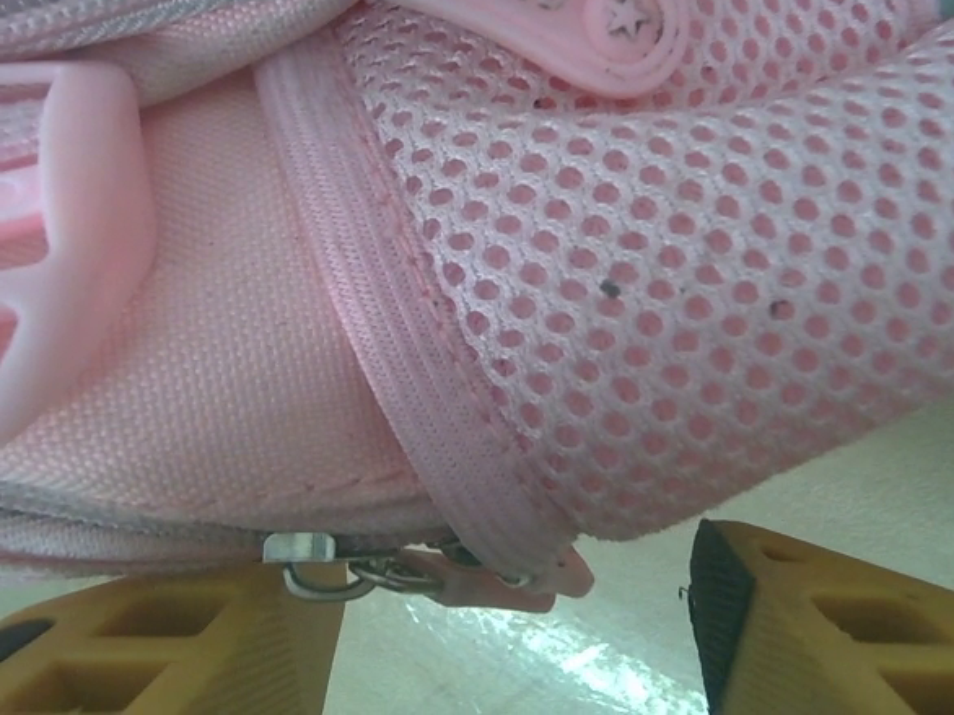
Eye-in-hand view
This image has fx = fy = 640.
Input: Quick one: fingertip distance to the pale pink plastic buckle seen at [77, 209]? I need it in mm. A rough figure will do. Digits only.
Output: 72
